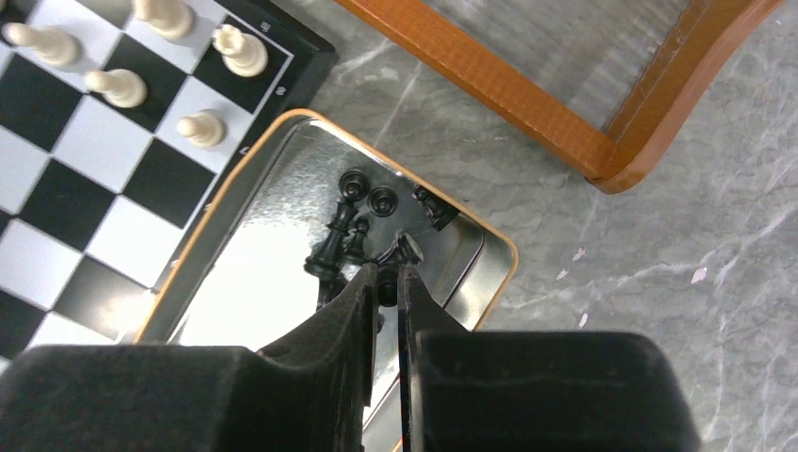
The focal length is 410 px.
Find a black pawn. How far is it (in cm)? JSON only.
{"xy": [353, 250], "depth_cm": 20.4}
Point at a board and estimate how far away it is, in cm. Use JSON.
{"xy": [109, 183], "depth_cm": 18.3}
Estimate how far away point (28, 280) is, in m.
0.185
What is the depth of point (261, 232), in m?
0.208
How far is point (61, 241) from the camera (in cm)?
18.4
